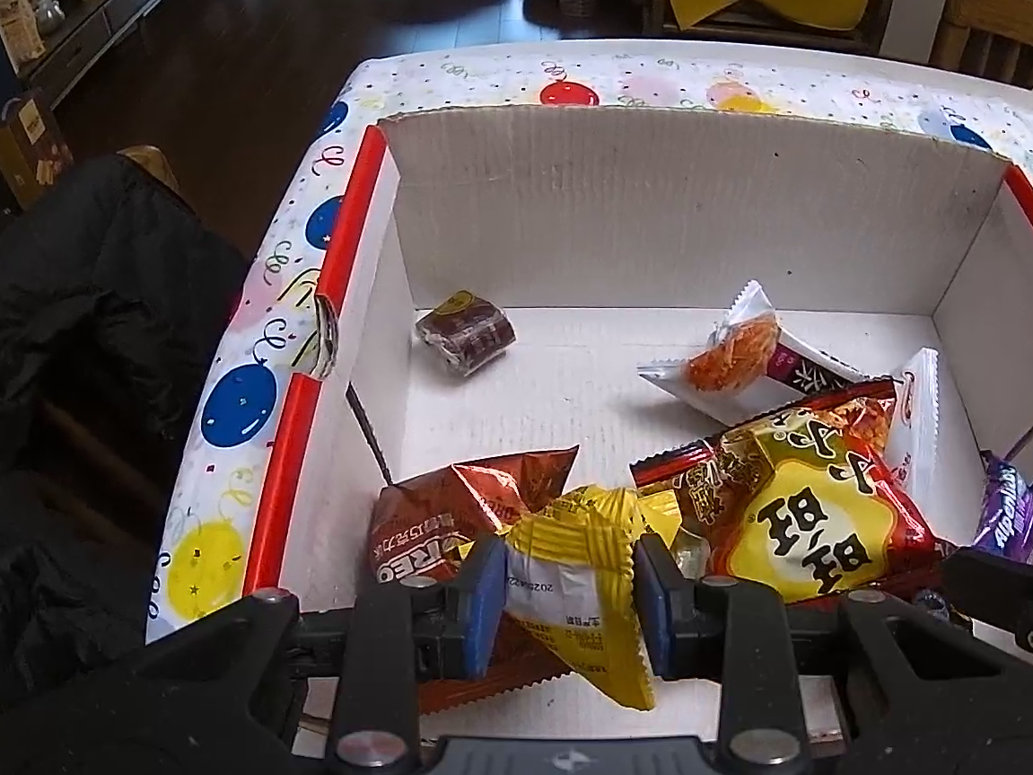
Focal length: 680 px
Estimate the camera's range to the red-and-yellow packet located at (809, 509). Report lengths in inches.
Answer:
Roughly 7.7 inches
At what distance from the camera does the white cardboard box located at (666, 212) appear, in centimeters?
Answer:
Roughly 27.8 centimeters
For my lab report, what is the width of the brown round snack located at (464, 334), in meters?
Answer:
Roughly 0.034 meters
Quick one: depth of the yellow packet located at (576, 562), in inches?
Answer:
Roughly 5.7 inches
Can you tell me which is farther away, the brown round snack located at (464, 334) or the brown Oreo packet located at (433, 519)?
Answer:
The brown round snack
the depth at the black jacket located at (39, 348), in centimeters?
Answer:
Roughly 32.2 centimeters
